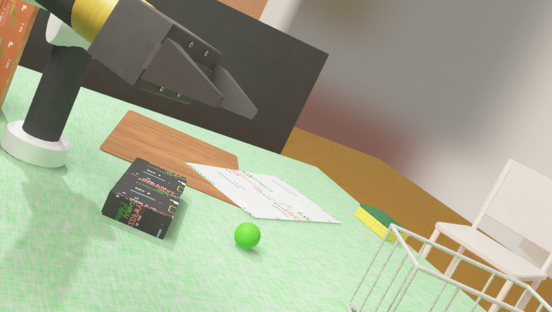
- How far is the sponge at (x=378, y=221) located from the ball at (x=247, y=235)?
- The straight-line distance between the sponge at (x=378, y=221) and the ball at (x=247, y=235) is 53 cm.
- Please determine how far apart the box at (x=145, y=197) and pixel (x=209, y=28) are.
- Going straight from the box at (x=145, y=197) to pixel (x=209, y=28) covers 96 cm.
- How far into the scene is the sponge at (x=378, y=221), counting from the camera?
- The picture puts the sponge at (x=378, y=221) at a depth of 132 cm.
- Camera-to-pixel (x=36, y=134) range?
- Pixel (x=36, y=134) sits 82 cm from the camera.
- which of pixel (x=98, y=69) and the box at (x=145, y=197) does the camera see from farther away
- Given pixel (x=98, y=69) and the box at (x=145, y=197), the farther one from the lens is pixel (x=98, y=69).
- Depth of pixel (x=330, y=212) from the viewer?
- Pixel (x=330, y=212) has a depth from the camera of 132 cm.
